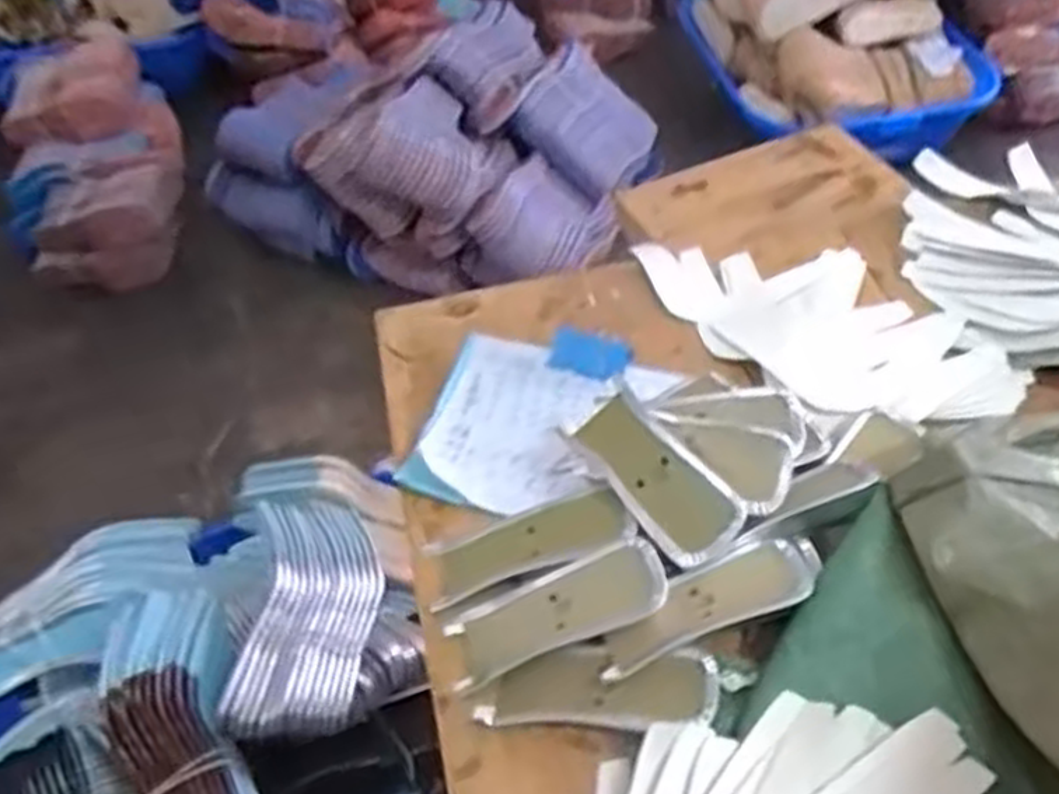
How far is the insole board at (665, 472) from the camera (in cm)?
53.8
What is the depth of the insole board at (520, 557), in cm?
54.2
